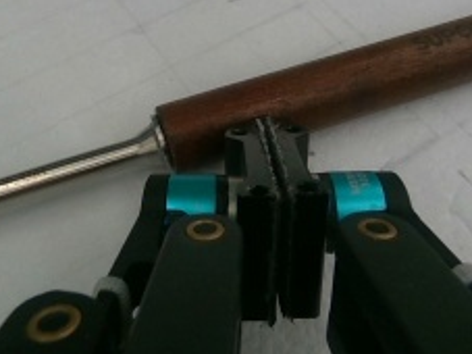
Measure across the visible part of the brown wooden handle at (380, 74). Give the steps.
Actual span ≈ 1.7 cm
Endpoints: (371, 44), (390, 105)
Span in the image = √((390 − 371)² + (105 − 44)²) = 64 px
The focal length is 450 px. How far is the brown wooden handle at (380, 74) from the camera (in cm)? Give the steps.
Depth = focal length × actual span / span in the image = 450 × 1.7 / 64 = 12.0 cm
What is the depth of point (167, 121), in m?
0.095
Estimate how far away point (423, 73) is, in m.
0.116
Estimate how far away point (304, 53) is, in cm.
13.2
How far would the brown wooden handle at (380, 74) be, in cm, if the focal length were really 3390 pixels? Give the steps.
Depth = focal length × actual span / span in the image = 3390 × 1.7 / 64 = 90.0 cm
